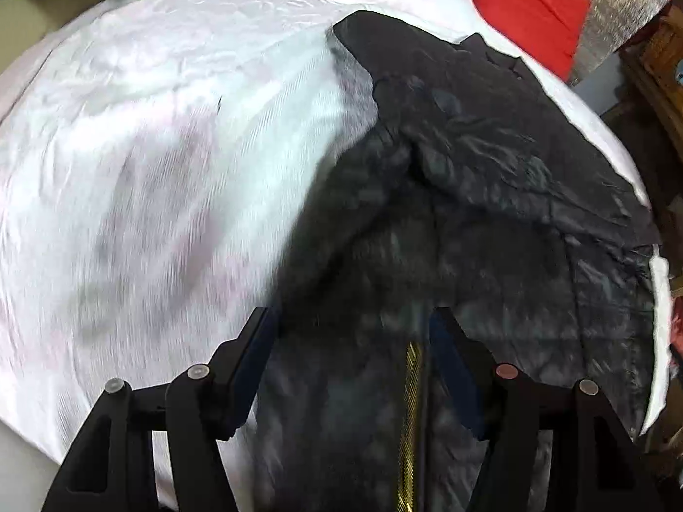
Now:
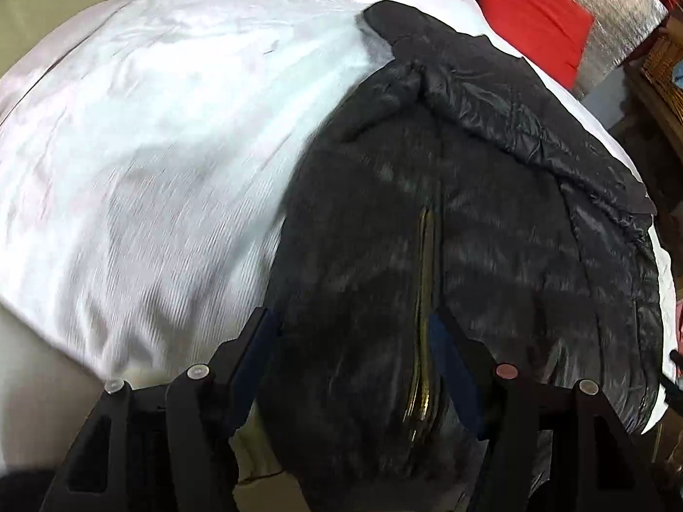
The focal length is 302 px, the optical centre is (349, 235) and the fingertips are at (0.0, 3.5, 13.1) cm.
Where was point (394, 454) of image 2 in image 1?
out of view
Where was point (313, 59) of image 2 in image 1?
[272, 114]
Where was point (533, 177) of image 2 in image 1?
[538, 236]
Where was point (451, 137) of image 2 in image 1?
[448, 214]
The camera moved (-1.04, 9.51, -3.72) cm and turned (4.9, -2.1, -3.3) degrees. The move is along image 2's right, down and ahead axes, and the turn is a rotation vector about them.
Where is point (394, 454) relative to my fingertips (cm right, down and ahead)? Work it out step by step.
Same point in image 1: out of view, so can't triangulate
Depth by eye ≈ 12.4 cm
Right of the camera ≈ 2.3 cm
Down from the camera ≈ 11.3 cm
From the fingertips = (right, down, depth) − fingertips = (2.3, 11.3, 12.4) − (0.0, 3.5, 13.1) = (2.3, 7.8, -0.7) cm
Between the fingers? no
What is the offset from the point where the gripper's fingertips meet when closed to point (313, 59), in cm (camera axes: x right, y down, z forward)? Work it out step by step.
Same point in image 1: (272, 114)
Lens distortion: too large to triangulate
Depth by eye ≈ 24.2 cm
Right of the camera ≈ -3.4 cm
Down from the camera ≈ -16.1 cm
From the fingertips = (right, down, depth) − fingertips = (-3.4, -16.1, 24.2) − (0.0, 3.5, 13.1) = (-3.4, -19.6, 11.1) cm
Between the fingers? no
